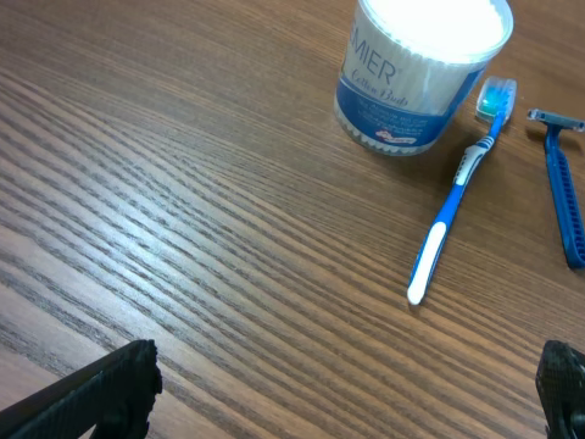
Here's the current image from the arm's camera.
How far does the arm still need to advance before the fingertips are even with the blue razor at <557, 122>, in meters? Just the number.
0.204
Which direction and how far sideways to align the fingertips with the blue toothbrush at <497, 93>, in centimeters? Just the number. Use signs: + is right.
+10.4
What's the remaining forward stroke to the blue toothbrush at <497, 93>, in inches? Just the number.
8.7
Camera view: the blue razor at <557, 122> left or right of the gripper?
right
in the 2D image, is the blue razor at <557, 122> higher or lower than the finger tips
higher
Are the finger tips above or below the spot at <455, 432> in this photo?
above
